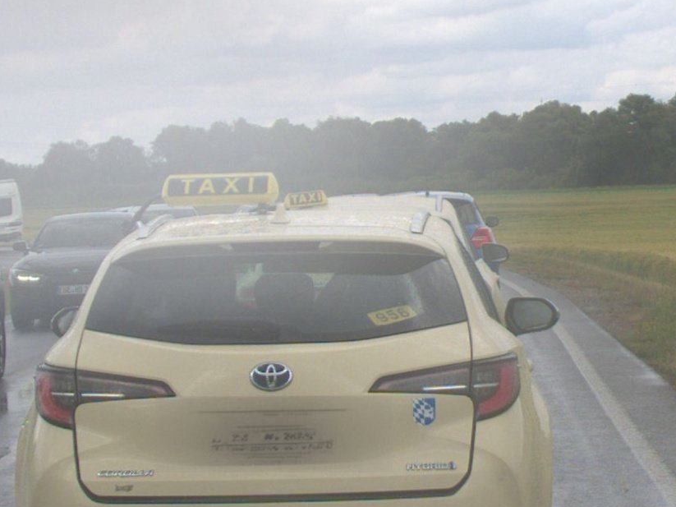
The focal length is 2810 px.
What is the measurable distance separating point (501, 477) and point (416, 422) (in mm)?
304

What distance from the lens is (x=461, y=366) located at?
28.0 ft

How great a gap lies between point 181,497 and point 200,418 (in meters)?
0.24

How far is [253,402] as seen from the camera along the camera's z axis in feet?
27.5

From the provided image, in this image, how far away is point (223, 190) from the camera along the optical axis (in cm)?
972

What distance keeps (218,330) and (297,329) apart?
265 mm

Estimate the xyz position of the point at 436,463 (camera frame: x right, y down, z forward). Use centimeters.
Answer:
(30, 62, 840)

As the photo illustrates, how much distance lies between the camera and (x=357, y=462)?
8446 mm

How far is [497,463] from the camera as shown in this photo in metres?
8.41

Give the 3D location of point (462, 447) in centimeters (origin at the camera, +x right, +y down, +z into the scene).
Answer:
(37, 58, 847)

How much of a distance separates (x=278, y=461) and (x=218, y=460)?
0.18 meters

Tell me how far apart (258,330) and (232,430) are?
2.86 ft

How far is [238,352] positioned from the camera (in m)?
8.62

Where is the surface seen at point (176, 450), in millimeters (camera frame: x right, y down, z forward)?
(-483, 584, 8416)

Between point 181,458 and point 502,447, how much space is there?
0.96 m

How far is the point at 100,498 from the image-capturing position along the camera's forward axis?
8.46 metres

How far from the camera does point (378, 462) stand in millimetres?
8466

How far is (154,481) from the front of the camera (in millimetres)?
8449
